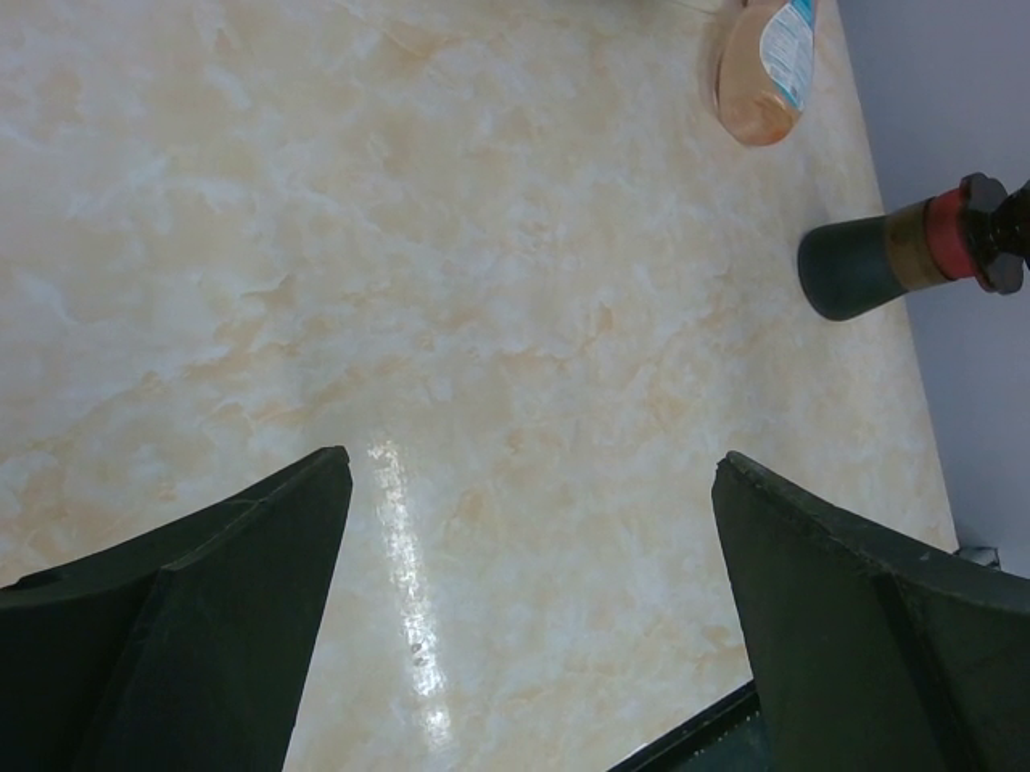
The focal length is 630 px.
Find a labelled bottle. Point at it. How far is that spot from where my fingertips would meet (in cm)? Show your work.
Where the fingertips would meet: at (527, 468), depth ≈ 14.9 cm
Labelled bottle: at (766, 63), depth ≈ 49.6 cm
Ahead = object depth - fingertip depth = 49.6 - 14.9 = 34.7 cm
Right of the fingertips ≈ 19.3 cm
Down from the fingertips ≈ -27.7 cm
Total distance = √(ahead² + right² + down²) = √(34.7² + 19.3² + (-27.7)²) = 48.4 cm
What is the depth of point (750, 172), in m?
0.547
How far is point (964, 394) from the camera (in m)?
0.681
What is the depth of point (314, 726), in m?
0.293
